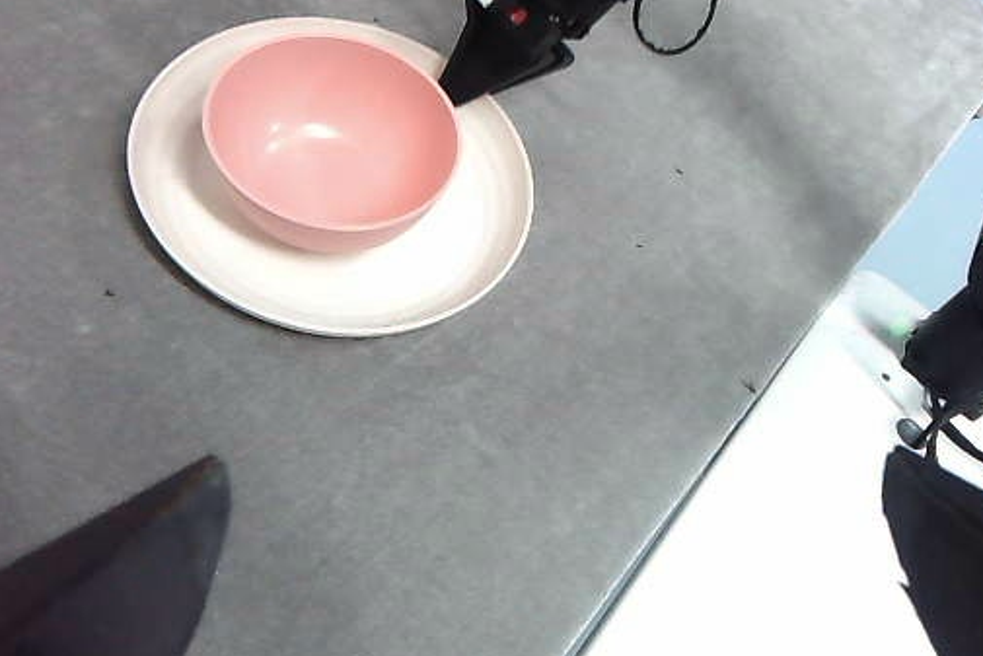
Robot self-check: advance 100 millimetres in gripper direction; still short of the plate near [411, 273]? -> Yes
Find the bowl. Give the pixel, then the depth in mm. -> [333, 145], 482 millimetres
